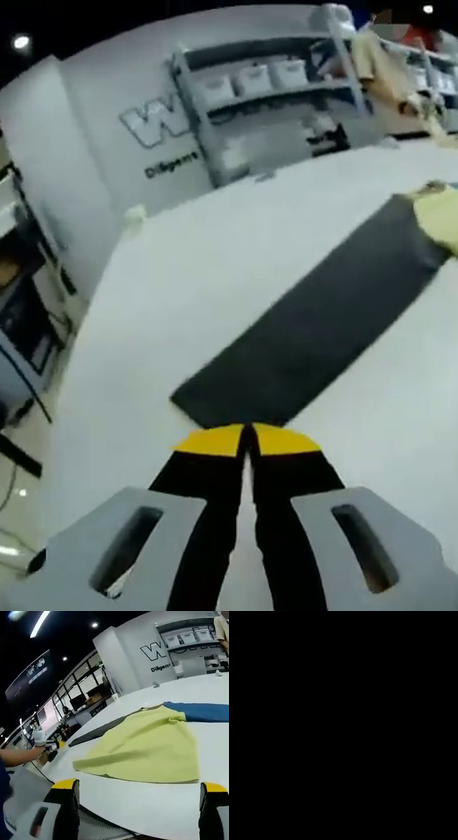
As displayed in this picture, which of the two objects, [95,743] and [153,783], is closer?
[153,783]

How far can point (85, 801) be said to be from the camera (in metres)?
0.21

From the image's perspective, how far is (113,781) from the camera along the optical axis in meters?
0.23

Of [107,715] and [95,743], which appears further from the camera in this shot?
[107,715]

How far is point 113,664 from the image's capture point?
8.453 ft

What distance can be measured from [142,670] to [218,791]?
2.99m

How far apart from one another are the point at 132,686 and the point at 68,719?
202.0 cm

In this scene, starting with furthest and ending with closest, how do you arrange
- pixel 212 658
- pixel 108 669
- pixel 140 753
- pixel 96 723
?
1. pixel 108 669
2. pixel 212 658
3. pixel 96 723
4. pixel 140 753

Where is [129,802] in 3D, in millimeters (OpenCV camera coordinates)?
(22, 138, 162)

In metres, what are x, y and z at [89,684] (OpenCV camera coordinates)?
(-1.048, -1.634, 4.128)

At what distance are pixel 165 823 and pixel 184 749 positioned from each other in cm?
15.8

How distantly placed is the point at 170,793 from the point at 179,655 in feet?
9.26

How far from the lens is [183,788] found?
5.11 inches

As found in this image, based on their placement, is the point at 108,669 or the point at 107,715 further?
the point at 108,669

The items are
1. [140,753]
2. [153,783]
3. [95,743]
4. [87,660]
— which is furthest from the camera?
[87,660]

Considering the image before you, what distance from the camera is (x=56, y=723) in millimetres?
824

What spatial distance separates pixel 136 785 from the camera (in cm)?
19.0

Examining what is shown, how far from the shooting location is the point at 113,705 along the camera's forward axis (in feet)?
3.47

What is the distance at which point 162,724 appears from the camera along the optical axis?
0.33 meters

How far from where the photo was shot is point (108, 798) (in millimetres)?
192

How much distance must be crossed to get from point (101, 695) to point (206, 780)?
2.85 meters

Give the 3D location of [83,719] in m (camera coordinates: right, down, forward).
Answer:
(-0.780, -0.159, 2.659)

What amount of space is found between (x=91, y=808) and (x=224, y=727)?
1.223 ft
